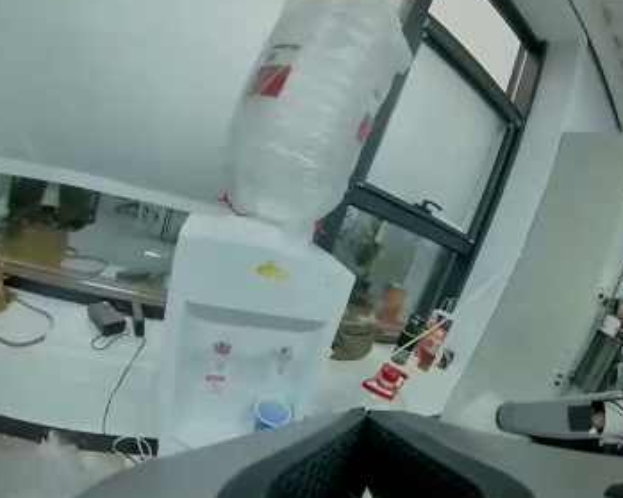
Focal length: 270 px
[request] distance camera the spot at (282, 193)
1. 97.3 cm 2. 46.1 cm
[reply] 2.
[request] Which is the far one, the spot at (539, 61) or the spot at (297, 356)?
1. the spot at (297, 356) 2. the spot at (539, 61)
[reply] 2.
[request] Given 170 cm, is the spot at (472, 152) nearer the camera than that?
1. No 2. Yes
[reply] 2.
[request] how far apart the spot at (498, 200) and the spot at (600, 361)
1. 198.9 cm 2. 63.9 cm 3. 112.7 cm 4. 36.2 cm
[reply] 3.
[request] How long would a straight line from the spot at (125, 229) to the spot at (472, 152) be?
1. 308.4 cm 2. 167.4 cm
[reply] 2.
[request] distance camera the spot at (125, 229)
1. 155.4 cm 2. 96.9 cm
[reply] 2.
[request] How far does the camera sit from the spot at (600, 361)?
1. 58.4 cm 2. 88.7 cm 3. 38.4 cm 4. 25.3 cm
[reply] 2.
